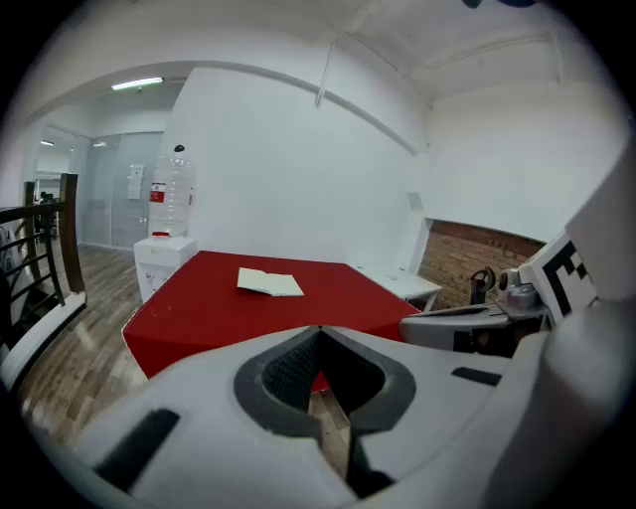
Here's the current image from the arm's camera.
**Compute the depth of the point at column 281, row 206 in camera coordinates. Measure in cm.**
Around 103.6 centimeters.

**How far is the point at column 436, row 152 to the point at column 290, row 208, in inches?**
Around 71.5 inches.

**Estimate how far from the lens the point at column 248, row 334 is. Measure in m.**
Around 0.381 meters.

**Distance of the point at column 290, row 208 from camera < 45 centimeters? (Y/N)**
N.

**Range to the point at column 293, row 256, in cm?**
Around 117.8 centimeters.

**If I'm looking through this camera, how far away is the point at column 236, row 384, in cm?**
Around 4.5 centimeters.

